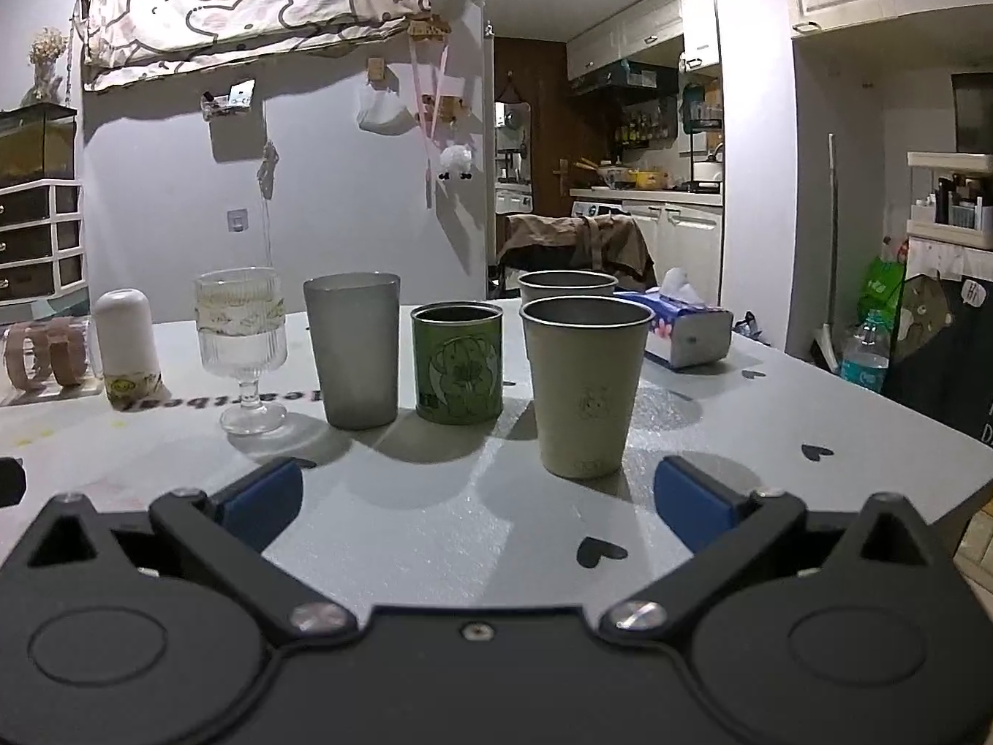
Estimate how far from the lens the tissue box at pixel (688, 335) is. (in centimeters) Approximately 51.1 centimeters.
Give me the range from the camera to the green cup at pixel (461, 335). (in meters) It's 0.400 meters away.
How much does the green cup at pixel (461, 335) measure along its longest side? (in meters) Around 0.101 meters long.
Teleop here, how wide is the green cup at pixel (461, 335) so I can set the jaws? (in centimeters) About 6.6 centimeters across.
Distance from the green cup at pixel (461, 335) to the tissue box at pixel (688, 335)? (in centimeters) ~24.5 centimeters
